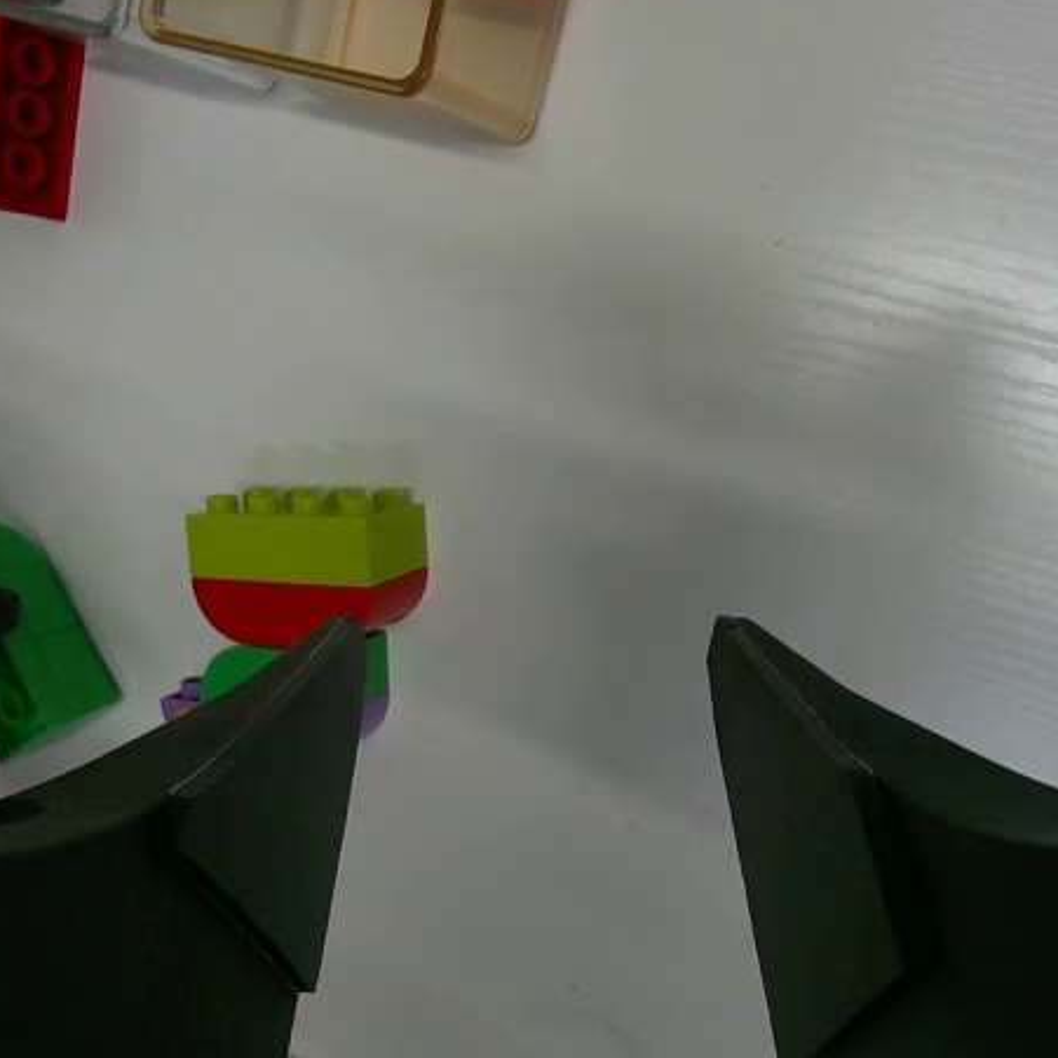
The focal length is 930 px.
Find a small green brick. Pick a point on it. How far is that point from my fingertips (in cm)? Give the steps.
Where the fingertips would meet: at (534, 640), depth ≈ 14.9 cm
Small green brick: at (303, 536), depth ≈ 25.5 cm
Forward = object depth − fingertip depth = 25.5 − 14.9 = 10.6 cm
Right of the fingertips ≈ -6.6 cm
Down from the fingertips ≈ -1.3 cm
Distance = √(forward² + right² + down²) = √(10.6² + (-6.6)² + (-1.3)²) = 12.6 cm
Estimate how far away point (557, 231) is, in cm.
24.9
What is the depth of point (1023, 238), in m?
0.21
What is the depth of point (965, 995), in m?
0.06
